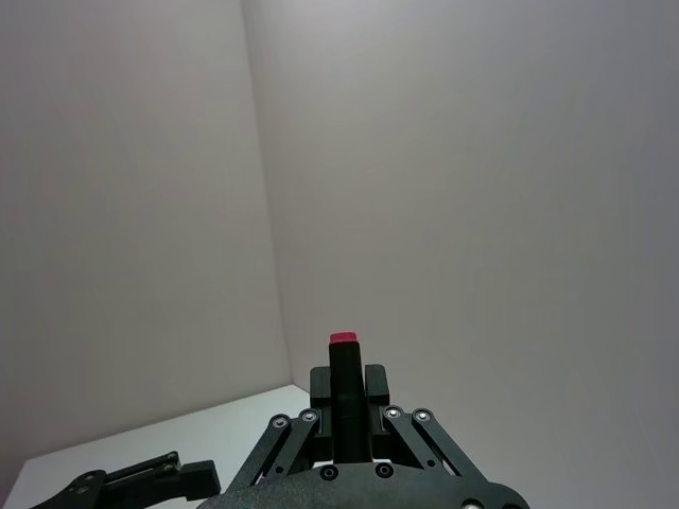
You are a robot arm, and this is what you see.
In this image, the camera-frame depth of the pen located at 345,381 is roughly 0.149 m.
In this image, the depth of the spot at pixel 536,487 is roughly 0.416 m.
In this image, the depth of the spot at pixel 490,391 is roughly 0.447 m.
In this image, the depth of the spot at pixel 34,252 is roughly 0.686 m.
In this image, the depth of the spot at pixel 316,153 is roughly 0.668 m.
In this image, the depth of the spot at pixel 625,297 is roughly 0.309 m.
